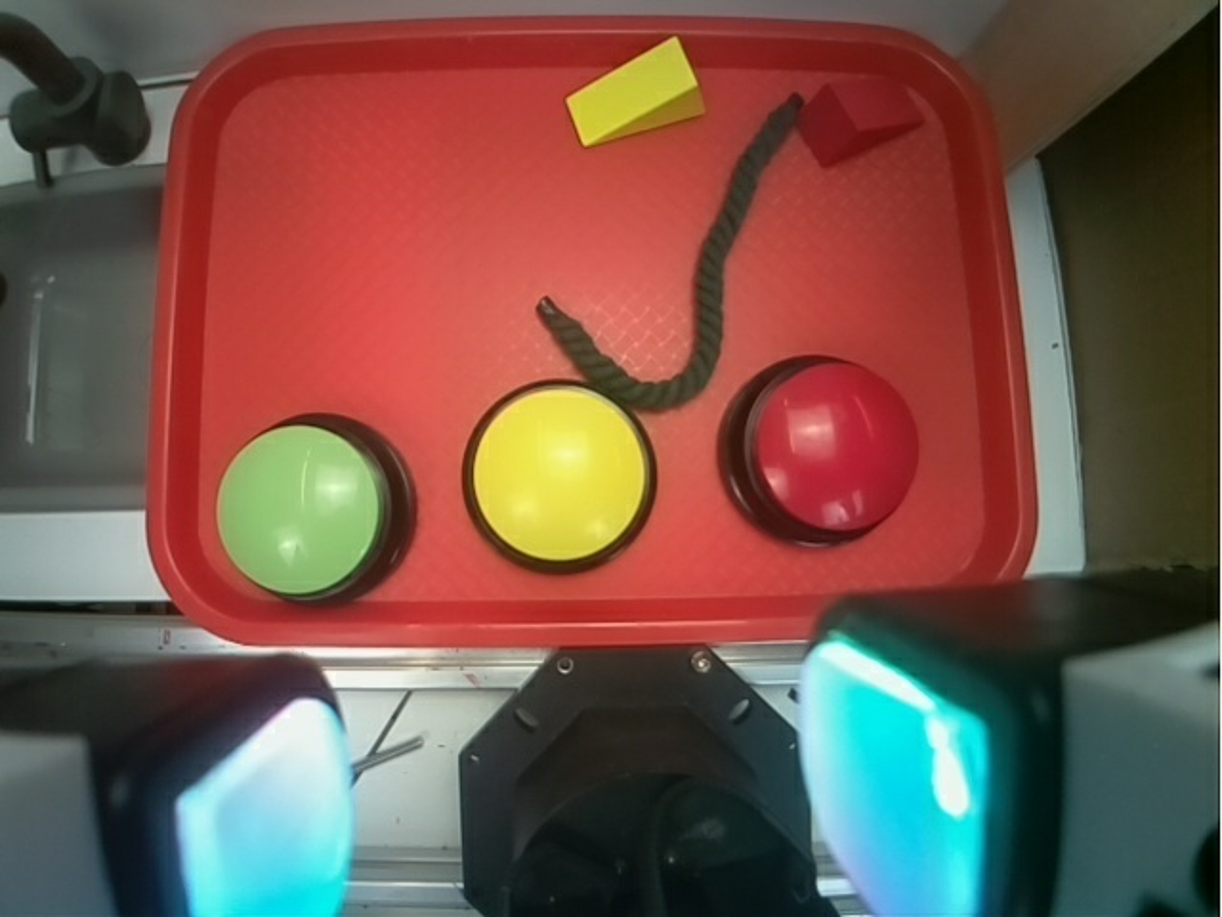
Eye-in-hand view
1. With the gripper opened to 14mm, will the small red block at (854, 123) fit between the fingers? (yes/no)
No.
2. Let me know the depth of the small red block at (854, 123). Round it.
Estimated at 29cm.
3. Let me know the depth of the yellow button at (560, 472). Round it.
26cm from the camera.
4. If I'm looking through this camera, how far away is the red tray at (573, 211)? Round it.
31cm from the camera.
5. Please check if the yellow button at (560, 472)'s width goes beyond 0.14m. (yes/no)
No.
